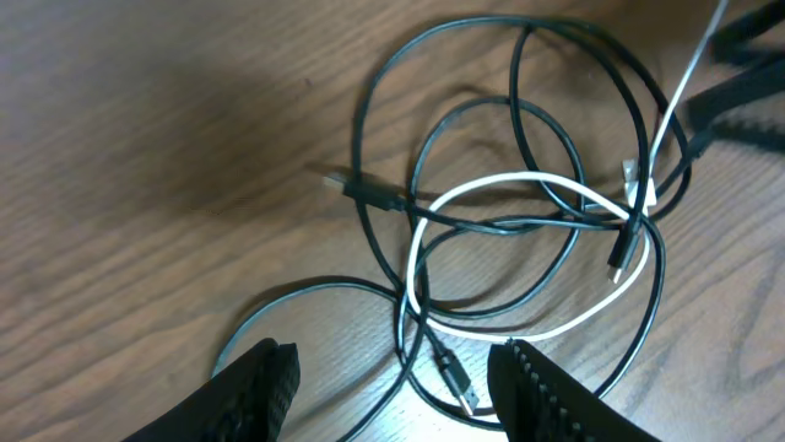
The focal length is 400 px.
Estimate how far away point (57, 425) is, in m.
0.209
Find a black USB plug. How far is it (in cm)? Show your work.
Location: (450, 368)
Opposite edges: (440, 353), (475, 408)
Span in the image = sqrt((475 - 440)**2 + (408 - 353)**2) = 65 px
Physical span ~ 3.8 cm
Distance from the camera = focal length * physical span / span in the image = 400 * 3.8 / 65 = 23.4 cm
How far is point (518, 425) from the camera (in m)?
0.088
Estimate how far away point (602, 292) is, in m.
0.245
